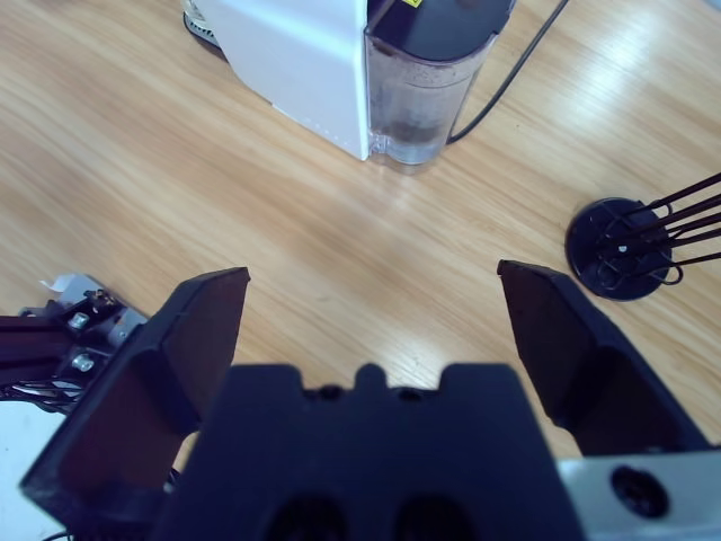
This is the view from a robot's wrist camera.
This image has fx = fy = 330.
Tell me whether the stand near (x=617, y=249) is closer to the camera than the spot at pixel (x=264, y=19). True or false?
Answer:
False
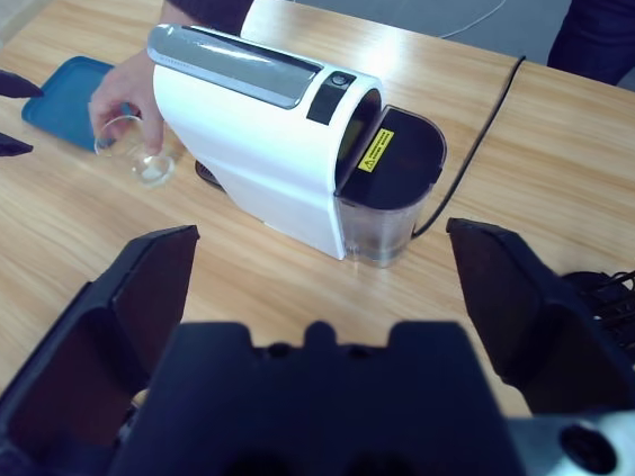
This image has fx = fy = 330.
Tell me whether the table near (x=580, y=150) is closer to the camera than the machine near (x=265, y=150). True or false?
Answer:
False
